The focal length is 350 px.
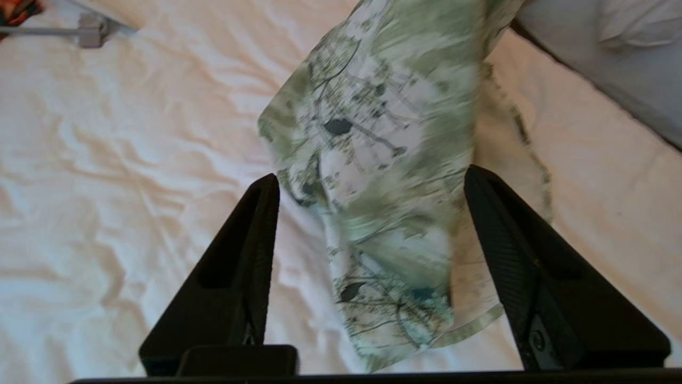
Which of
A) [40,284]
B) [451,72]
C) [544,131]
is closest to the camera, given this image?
[451,72]

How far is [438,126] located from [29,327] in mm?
368

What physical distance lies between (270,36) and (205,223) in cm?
30.7

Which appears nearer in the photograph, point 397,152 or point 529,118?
point 397,152

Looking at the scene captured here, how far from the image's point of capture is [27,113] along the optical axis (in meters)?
0.418

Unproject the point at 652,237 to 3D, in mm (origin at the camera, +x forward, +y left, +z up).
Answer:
(344, -316, -40)

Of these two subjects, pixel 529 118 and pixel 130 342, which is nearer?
pixel 130 342

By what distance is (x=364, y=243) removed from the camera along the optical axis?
0.270 meters

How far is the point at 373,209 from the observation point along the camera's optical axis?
0.857 feet

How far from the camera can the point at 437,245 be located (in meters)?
0.257

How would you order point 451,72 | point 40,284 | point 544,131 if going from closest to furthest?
point 451,72 → point 40,284 → point 544,131

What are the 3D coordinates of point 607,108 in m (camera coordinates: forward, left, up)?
(0.447, -0.351, 0.118)

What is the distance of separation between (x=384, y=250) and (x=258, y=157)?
198mm

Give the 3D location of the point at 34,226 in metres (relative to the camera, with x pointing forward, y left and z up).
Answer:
(0.336, 0.301, -0.029)

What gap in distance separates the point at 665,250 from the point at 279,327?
381 mm

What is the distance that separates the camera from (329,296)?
0.311 metres

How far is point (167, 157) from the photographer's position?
1.276 ft

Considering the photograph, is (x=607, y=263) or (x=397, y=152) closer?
(x=397, y=152)

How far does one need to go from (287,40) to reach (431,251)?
1.268 ft

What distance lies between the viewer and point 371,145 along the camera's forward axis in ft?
0.846

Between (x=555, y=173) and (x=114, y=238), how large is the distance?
468 millimetres

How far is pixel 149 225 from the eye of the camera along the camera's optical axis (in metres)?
0.343

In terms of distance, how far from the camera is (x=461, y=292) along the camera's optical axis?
308mm
